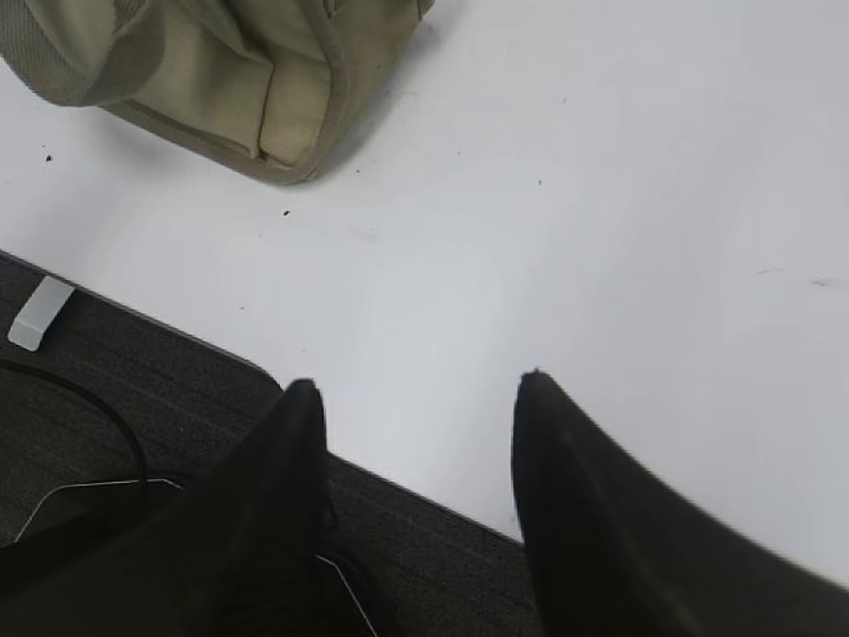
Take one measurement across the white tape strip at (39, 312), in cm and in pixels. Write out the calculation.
True span ~ 5.8 cm
Edge pixels: (25, 303), (54, 322)
Span in pixels = sqrt((54 - 25)**2 + (322 - 303)**2) = 35 px
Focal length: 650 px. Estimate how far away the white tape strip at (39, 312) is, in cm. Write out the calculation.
Distance = focal length * true span / span in pixels = 650 * 5.8 / 35 = 107.7 cm
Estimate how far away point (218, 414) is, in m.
0.998
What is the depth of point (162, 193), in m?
0.369
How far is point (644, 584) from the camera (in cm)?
6.1
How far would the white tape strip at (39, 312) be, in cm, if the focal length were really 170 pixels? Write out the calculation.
Distance = focal length * true span / span in pixels = 170 * 5.8 / 35 = 28.2 cm
